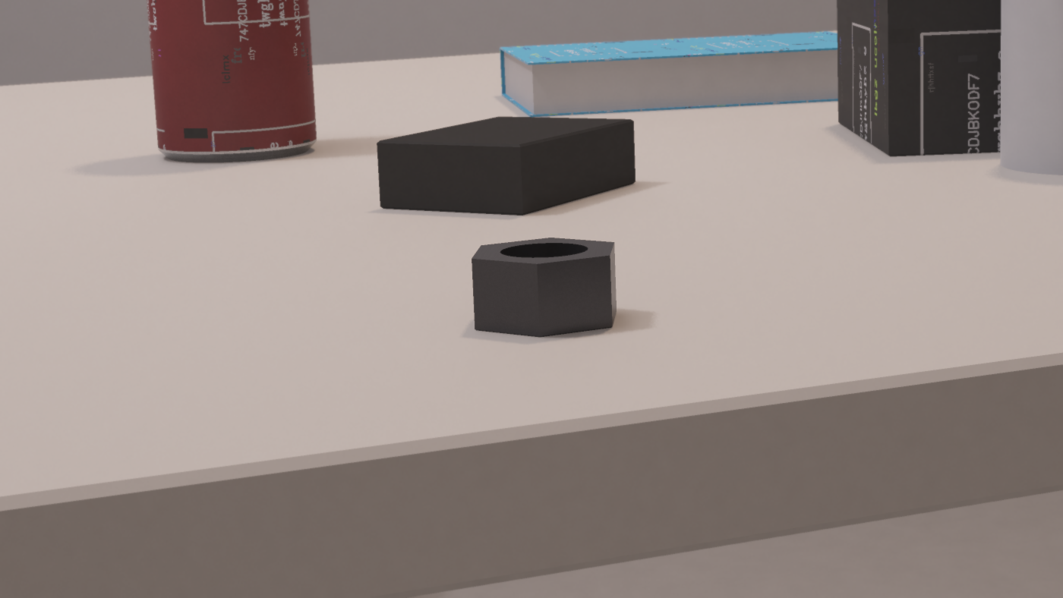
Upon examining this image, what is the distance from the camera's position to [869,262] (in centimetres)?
53.6

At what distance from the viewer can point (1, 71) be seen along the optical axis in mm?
3746

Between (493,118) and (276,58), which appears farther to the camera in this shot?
(276,58)

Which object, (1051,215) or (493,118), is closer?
(1051,215)

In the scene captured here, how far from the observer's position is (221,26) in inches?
31.64

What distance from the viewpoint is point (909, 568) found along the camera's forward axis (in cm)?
282.1

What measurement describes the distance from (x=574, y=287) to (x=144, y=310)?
0.12 meters

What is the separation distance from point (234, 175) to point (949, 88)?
0.27 m

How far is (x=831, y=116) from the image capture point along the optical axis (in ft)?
2.95

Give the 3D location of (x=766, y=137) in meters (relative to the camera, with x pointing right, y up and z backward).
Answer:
(0.097, 0.066, -0.829)

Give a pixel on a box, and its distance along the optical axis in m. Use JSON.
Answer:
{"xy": [506, 165], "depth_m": 0.641}

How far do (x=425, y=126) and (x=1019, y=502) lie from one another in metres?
2.35

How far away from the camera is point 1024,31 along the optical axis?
68.7 centimetres

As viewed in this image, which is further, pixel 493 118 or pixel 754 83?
pixel 754 83

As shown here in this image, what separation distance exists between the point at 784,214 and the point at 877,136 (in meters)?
0.16

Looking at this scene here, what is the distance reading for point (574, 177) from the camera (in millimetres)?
668

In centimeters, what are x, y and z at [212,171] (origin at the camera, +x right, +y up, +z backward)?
(-12.5, 5.0, -78.9)

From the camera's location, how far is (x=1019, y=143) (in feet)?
2.29
